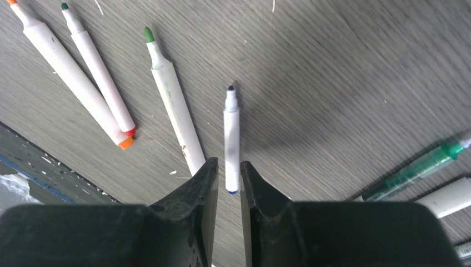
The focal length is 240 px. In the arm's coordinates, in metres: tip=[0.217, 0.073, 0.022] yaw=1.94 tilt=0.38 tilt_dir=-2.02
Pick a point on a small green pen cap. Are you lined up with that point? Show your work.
Small green pen cap: at (148, 33)
Spot straight below the gripper: (231, 157)
Offset right in the image ~ -0.043 m
Offset up in the image ~ 0.074 m
Image right, in the arm's axes = (cos(yaw), sin(yaw)) = (cos(1.94), sin(1.94)) = (-0.361, 0.933)
Image up, in the arm's axes = (-sin(yaw), cos(yaw)) = (-0.933, -0.361)
Move = offset right * image right + offset up * image up = -0.043 * (-0.361, 0.933) + 0.074 * (-0.933, -0.361) = (-0.054, -0.067) m
Target = tip + move = (0.217, 0.073) + (-0.054, -0.067) = (0.163, 0.006) m
Length of the move = sqrt((-0.054)**2 + (-0.067)**2) = 0.086 m
Lined up (within 0.02 m)? 0.086 >= 0.02, so no
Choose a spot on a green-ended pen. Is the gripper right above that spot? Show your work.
Green-ended pen: at (442, 156)
Spot straight below the gripper: (231, 157)
Offset right in the image ~ 0.109 m
Offset up in the image ~ 0.024 m
Image right, in the arm's axes = (cos(yaw), sin(yaw)) = (cos(1.94), sin(1.94)) = (-0.361, 0.933)
Image up, in the arm's axes = (-sin(yaw), cos(yaw)) = (-0.933, -0.361)
Move = offset right * image right + offset up * image up = 0.109 * (-0.361, 0.933) + 0.024 * (-0.933, -0.361) = (-0.062, 0.093) m
Target = tip + move = (0.217, 0.073) + (-0.062, 0.093) = (0.155, 0.166) m
Length of the move = sqrt((-0.062)**2 + 0.093**2) = 0.112 m
Lined up (within 0.02 m)? 0.112 >= 0.02, so no
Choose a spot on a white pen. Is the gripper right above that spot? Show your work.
White pen: at (231, 105)
Spot straight below the gripper: (231, 157)
Offset right in the image ~ -0.001 m
Offset up in the image ~ 0.036 m
Image right, in the arm's axes = (cos(yaw), sin(yaw)) = (cos(1.94), sin(1.94)) = (-0.361, 0.933)
Image up, in the arm's axes = (-sin(yaw), cos(yaw)) = (-0.933, -0.361)
Move = offset right * image right + offset up * image up = -0.001 * (-0.361, 0.933) + 0.036 * (-0.933, -0.361) = (-0.033, -0.014) m
Target = tip + move = (0.217, 0.073) + (-0.033, -0.014) = (0.184, 0.059) m
Length of the move = sqrt((-0.033)**2 + (-0.014)**2) = 0.036 m
Lined up (within 0.02 m)? 0.036 >= 0.02, so no
